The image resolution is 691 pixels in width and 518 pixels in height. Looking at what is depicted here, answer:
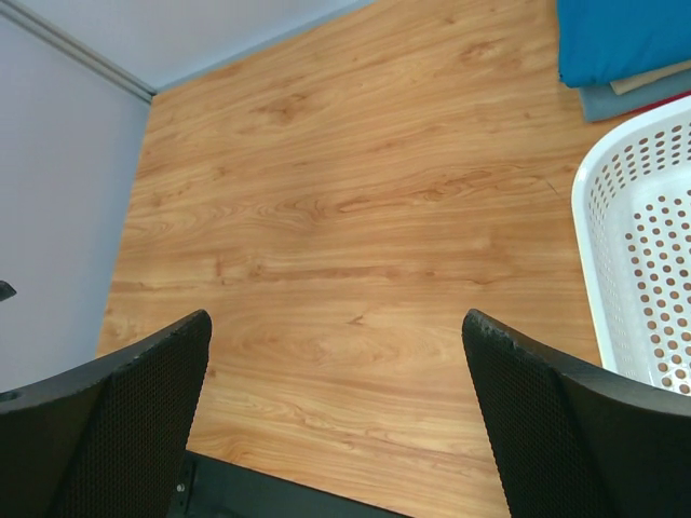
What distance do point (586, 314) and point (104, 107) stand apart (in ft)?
3.288

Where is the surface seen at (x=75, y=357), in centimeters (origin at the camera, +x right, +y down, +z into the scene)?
(-54.3, 20.6, 84.5)

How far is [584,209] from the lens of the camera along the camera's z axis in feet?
1.109

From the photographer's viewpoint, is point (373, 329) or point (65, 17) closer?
point (373, 329)

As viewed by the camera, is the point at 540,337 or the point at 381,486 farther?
the point at 381,486

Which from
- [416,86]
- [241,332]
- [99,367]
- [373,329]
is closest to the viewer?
[99,367]

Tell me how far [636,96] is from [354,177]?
1.077ft

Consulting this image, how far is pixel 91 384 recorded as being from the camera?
79 millimetres

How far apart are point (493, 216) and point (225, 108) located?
1.855 ft

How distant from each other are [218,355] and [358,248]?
11.13 inches

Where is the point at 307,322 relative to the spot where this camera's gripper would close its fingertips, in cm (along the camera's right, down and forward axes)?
(-4.5, 6.8, 42.0)

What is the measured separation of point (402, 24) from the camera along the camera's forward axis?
2.001ft

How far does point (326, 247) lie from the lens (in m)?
0.582

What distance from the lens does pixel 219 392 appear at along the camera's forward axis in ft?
2.044

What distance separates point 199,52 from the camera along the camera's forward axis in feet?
2.789

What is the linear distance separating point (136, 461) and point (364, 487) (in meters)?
0.439

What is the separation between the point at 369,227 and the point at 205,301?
1.035ft

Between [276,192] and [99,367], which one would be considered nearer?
[99,367]

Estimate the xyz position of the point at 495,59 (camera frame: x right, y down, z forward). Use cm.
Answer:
(19.1, -24.5, 51.4)

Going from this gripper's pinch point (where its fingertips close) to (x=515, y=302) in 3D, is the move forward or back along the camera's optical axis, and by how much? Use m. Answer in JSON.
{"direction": "forward", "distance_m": 0.283}

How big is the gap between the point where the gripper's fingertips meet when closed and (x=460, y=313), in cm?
34.1

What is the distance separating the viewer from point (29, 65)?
0.804m

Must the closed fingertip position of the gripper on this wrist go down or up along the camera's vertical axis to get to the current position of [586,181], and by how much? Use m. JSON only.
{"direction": "up", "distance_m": 0.083}

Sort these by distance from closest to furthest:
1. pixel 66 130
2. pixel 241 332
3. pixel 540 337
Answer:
1. pixel 540 337
2. pixel 241 332
3. pixel 66 130

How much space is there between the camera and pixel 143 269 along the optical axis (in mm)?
811

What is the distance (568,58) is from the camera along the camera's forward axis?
37.5 cm

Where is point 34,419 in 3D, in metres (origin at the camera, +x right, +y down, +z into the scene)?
(-0.046, 0.024, 0.062)
